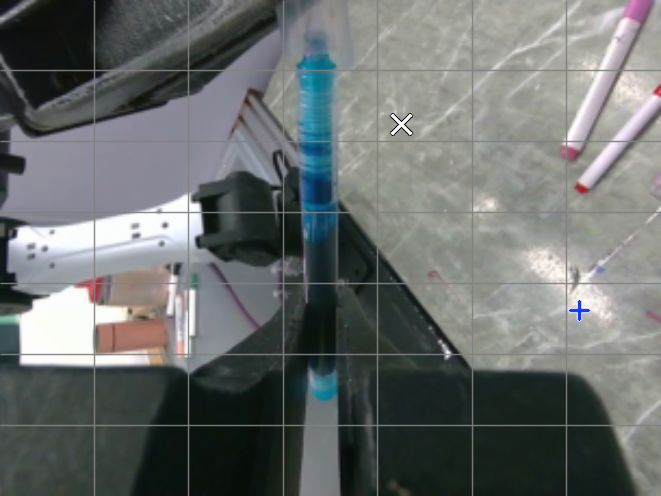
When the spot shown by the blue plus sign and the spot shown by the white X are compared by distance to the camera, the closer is the spot shown by the blue plus sign.
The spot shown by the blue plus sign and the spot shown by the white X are 240 mm apart.
